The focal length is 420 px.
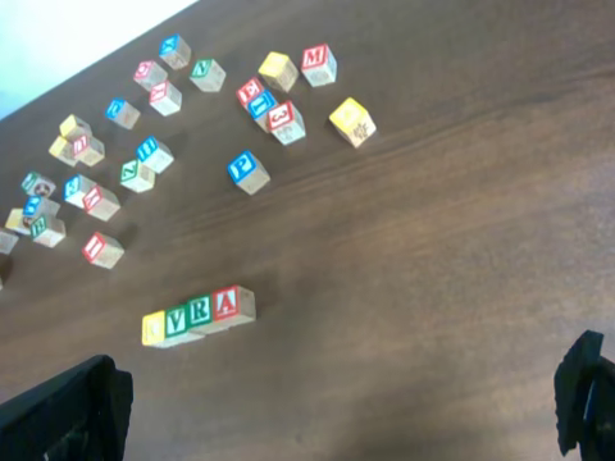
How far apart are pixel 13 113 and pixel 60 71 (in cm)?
15.8

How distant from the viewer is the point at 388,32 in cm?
47.4

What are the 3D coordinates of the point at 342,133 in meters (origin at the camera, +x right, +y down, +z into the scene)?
(0.036, -0.098, 0.421)

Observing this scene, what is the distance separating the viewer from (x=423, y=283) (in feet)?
1.17

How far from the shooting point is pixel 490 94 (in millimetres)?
391

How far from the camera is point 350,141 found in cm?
43.3

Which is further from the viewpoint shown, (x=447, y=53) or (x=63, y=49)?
(x=63, y=49)

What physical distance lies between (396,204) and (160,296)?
0.29 meters

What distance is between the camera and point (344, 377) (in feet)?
1.18

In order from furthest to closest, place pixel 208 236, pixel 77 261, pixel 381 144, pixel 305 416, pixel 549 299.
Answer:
1. pixel 77 261
2. pixel 208 236
3. pixel 381 144
4. pixel 305 416
5. pixel 549 299

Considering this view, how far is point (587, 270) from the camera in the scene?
0.31 metres

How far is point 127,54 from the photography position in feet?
2.33

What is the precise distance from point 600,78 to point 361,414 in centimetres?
35.4

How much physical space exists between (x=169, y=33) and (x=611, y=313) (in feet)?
2.29

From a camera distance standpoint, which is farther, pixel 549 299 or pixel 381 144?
pixel 381 144

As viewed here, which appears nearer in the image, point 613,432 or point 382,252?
point 613,432

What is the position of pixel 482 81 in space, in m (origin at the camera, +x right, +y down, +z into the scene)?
(0.172, -0.146, 0.399)

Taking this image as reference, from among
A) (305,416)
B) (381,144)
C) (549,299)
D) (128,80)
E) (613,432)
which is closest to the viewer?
(613,432)

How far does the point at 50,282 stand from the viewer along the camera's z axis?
22.97 inches

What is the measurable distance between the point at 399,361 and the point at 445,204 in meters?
0.14

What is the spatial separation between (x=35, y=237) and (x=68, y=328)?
0.14 m

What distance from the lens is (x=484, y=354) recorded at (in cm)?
31.7

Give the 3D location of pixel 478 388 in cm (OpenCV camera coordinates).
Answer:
(13.1, 12.1, 31.2)
